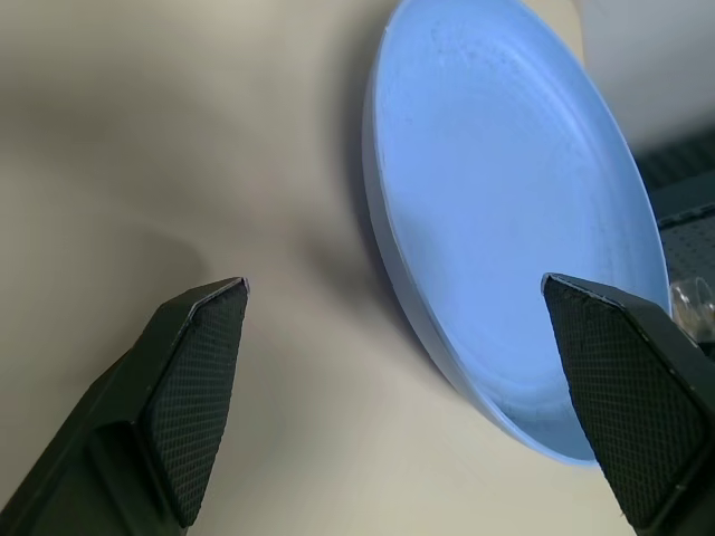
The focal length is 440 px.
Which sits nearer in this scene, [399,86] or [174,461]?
[174,461]

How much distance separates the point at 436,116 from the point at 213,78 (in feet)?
0.281

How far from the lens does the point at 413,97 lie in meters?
0.164

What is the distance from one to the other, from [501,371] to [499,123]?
0.382 feet

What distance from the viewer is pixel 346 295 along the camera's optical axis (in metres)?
0.140

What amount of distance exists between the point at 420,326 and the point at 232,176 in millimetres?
68

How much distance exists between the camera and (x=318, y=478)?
11.4 centimetres

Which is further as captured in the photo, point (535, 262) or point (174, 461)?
point (535, 262)

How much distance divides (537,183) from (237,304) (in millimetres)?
179

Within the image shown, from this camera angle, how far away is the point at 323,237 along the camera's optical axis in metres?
0.141

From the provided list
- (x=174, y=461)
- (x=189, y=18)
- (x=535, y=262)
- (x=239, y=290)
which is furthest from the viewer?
(x=535, y=262)

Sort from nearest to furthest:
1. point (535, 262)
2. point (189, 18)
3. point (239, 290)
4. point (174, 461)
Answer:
point (174, 461) < point (239, 290) < point (189, 18) < point (535, 262)

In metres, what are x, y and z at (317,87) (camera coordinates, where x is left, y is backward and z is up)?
(0.012, -0.163, 0.067)

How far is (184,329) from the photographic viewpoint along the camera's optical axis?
71 mm

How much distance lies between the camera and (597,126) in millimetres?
245

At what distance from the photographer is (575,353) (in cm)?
8.8

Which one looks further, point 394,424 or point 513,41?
point 513,41

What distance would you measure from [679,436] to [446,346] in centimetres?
6.3

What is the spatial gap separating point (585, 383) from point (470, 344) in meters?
0.070

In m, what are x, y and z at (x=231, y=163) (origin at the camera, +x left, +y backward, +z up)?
(0.034, -0.126, 0.030)

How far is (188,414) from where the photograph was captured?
69 millimetres

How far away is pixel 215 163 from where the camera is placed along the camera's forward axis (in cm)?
12.3

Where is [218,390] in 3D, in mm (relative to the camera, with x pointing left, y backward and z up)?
(25, -82, -23)
